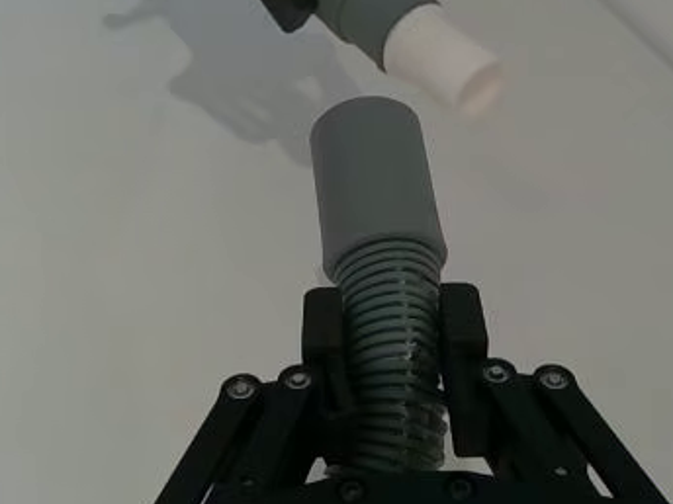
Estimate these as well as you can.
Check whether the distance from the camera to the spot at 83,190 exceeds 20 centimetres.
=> Yep
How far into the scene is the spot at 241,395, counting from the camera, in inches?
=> 5.8 inches
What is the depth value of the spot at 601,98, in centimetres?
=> 44.1 centimetres
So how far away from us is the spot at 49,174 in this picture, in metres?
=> 0.343 metres
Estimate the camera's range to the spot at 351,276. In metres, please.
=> 0.170 metres
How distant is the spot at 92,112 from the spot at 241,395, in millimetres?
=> 264 millimetres
